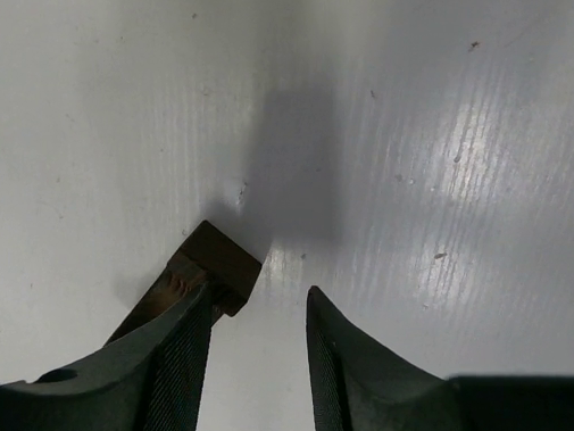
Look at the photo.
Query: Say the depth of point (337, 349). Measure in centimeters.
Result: That's 8.9 cm.
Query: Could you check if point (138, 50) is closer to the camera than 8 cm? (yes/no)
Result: No.
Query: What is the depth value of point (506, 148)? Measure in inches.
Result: 5.9 in.
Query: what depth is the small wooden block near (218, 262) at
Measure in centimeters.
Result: Around 16.3 cm.
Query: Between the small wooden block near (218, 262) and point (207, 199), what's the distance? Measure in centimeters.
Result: Somewhere around 2.5 cm.
